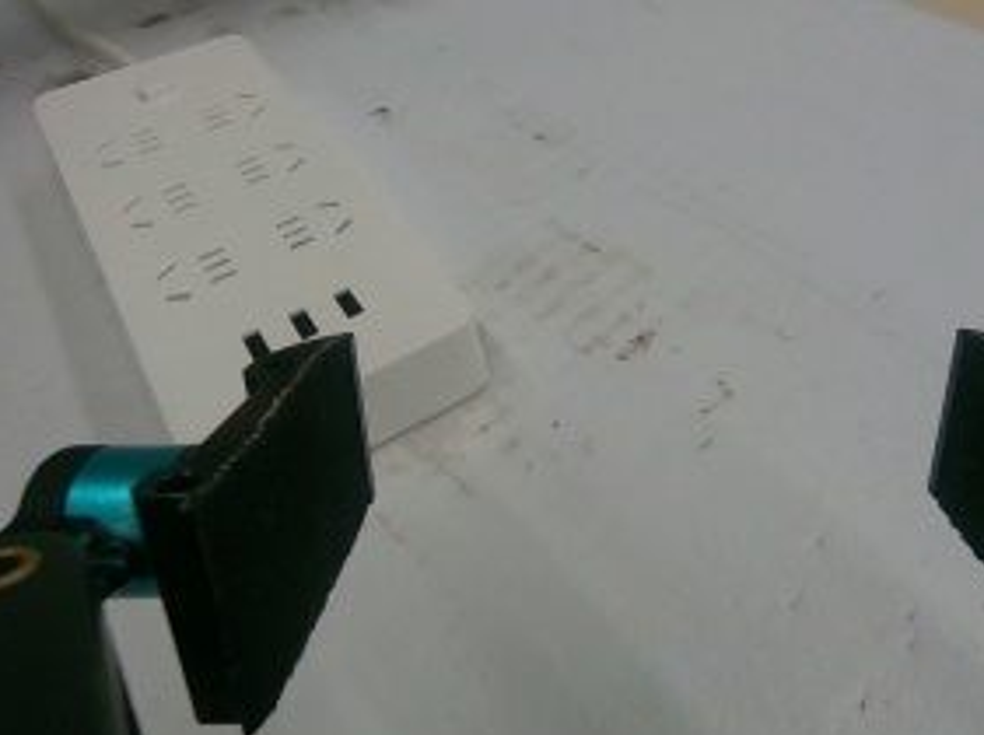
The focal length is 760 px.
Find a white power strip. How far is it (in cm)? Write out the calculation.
Location: (260, 253)
Edge pixels: (122, 307), (383, 196)
Span in the image = √((383 - 122)² + (307 - 196)²) = 284 px
Real span ≈ 8.5 cm
Depth = focal length · real span / span in the image = 760 · 8.5 / 284 = 22.7 cm
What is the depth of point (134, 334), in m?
0.216
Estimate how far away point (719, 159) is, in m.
0.307
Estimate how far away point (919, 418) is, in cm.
22.5
